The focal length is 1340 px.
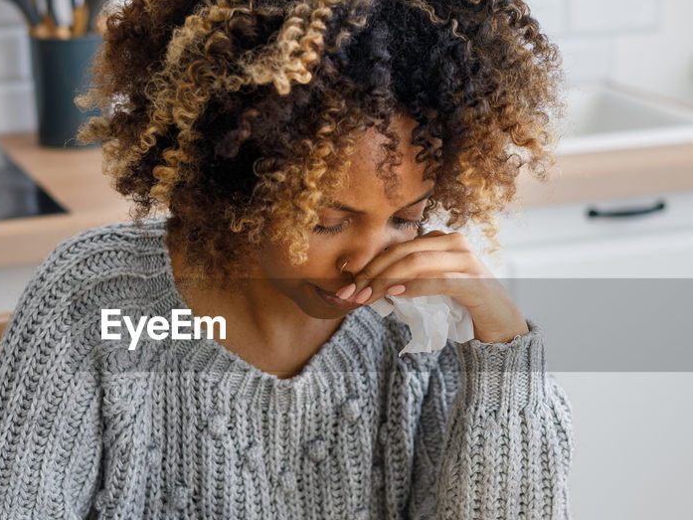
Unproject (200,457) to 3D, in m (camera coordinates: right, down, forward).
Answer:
(-0.13, 0.17, 1.17)

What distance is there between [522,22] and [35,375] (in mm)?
482

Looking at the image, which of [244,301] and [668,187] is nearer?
[244,301]

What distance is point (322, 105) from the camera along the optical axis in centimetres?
97

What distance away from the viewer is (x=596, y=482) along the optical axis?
230 centimetres

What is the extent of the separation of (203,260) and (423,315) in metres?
0.19

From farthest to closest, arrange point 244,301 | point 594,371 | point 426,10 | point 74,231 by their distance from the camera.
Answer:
point 594,371 → point 74,231 → point 244,301 → point 426,10

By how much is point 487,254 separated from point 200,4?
0.33 m

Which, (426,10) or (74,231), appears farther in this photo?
(74,231)

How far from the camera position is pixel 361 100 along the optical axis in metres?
0.97

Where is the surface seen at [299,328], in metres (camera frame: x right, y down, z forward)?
(-0.04, 0.06, 1.21)

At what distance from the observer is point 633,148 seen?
221 centimetres

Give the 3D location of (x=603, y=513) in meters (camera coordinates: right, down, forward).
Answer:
(0.44, 0.44, 2.32)

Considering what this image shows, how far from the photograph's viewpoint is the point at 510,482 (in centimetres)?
112

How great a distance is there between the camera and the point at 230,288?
1168 millimetres

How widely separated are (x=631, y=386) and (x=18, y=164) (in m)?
1.08

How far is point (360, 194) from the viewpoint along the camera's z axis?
1012 mm

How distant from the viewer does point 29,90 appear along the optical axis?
7.89ft

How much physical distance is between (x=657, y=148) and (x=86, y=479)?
1.36 m

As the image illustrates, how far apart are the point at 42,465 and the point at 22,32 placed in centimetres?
146

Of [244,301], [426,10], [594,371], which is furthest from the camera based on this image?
[594,371]

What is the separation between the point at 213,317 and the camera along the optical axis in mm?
1182

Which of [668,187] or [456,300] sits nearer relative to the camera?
[456,300]
